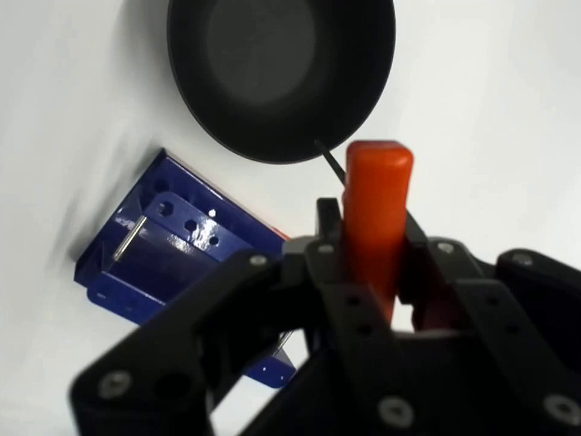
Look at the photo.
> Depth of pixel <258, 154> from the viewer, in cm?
35.0 cm
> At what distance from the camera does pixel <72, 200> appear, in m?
0.373 m
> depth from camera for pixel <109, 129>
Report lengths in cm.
36.7 cm
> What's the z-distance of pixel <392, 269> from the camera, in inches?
5.6 in
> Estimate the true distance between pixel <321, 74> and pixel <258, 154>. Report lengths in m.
0.096 m
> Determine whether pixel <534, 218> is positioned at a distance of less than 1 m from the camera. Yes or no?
yes
